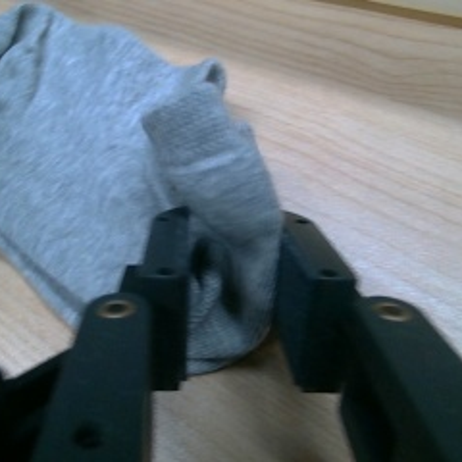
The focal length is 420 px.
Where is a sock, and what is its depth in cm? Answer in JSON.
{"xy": [74, 154], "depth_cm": 13.1}
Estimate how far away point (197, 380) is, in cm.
9.6
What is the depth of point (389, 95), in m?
0.133
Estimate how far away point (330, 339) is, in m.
0.072
